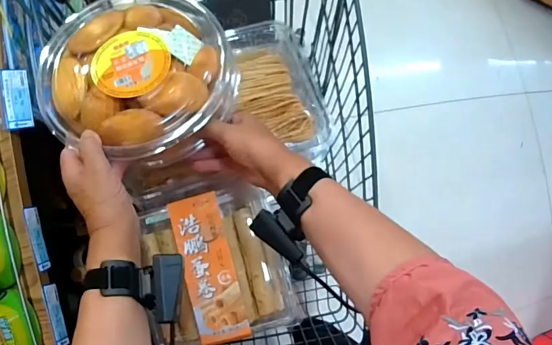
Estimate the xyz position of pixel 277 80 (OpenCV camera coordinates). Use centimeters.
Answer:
(0.6, -14.4, 64.2)

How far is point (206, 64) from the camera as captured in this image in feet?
1.60

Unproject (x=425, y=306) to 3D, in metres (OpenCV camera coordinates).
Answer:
(0.119, 0.098, 0.298)

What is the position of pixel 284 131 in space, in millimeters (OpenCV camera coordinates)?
(13, -61, 617)

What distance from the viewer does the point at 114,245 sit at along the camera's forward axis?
0.38m

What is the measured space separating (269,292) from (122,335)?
0.889 ft

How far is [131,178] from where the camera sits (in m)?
0.58

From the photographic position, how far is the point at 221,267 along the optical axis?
0.56 m

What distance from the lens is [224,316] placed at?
0.54 metres

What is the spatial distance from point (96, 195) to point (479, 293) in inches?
14.40

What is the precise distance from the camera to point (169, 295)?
0.39 metres

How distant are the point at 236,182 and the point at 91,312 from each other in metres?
0.35

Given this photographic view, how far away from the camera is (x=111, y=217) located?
0.39m

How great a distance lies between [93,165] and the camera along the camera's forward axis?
402mm

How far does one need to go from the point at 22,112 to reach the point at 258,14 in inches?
17.62

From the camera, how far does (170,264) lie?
398 mm
